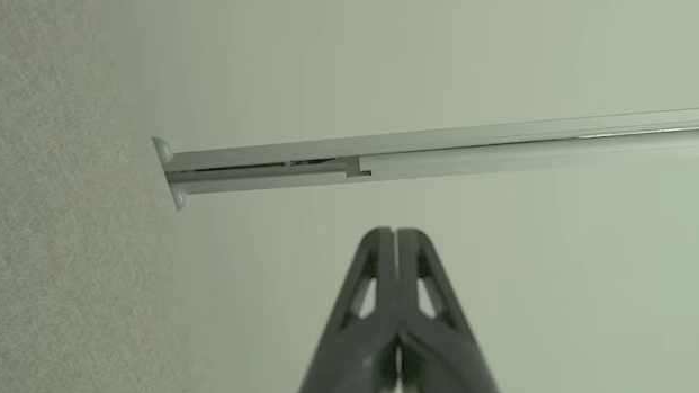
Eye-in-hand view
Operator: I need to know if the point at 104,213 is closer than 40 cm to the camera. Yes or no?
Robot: yes
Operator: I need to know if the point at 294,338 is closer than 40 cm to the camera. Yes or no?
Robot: no
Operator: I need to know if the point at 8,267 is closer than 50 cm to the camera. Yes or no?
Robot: yes
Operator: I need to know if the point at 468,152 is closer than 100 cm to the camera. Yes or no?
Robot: yes
